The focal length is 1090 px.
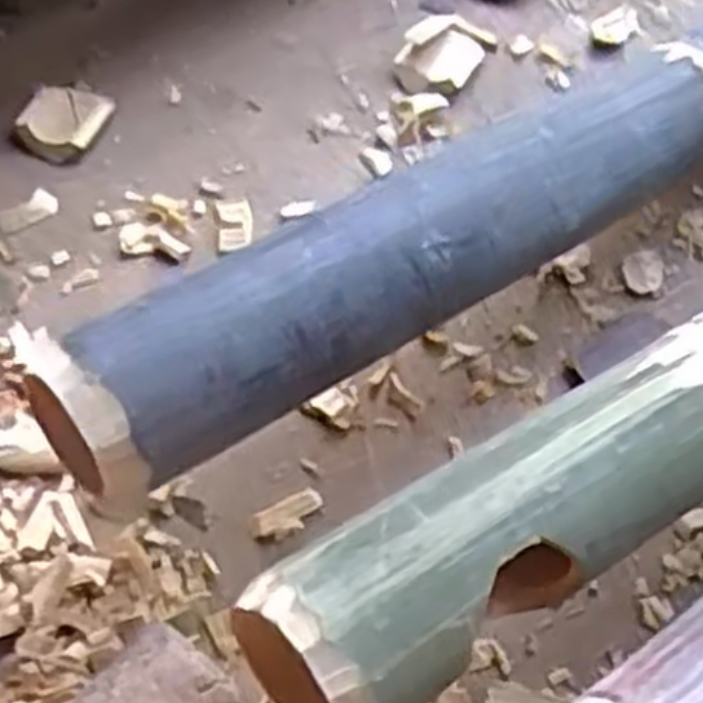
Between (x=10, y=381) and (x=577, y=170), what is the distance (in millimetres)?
283

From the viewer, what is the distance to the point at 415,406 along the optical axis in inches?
20.66

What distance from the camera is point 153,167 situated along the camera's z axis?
608 millimetres

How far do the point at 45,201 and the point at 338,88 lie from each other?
0.17 meters

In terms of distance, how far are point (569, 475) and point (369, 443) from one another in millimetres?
162

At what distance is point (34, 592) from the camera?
0.48 m

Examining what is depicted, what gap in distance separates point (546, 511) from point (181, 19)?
0.41 meters

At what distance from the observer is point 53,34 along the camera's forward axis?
2.182 ft

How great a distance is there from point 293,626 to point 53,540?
0.20 meters

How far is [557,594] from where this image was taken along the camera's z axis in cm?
39.0

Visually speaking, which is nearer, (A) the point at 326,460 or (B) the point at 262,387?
(B) the point at 262,387

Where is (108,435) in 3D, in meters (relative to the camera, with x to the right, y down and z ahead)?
(-0.083, 0.030, 0.391)

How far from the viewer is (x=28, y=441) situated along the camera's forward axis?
0.52 meters

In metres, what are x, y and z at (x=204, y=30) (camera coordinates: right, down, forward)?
(-0.081, -0.182, 0.657)

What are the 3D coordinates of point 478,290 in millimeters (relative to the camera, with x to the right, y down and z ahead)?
(56, -26, 471)

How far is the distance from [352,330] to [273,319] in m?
0.03

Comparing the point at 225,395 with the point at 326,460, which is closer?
the point at 225,395

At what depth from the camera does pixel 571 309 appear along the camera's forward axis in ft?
1.80

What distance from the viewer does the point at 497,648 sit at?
1.503ft

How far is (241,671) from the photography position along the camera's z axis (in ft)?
1.53
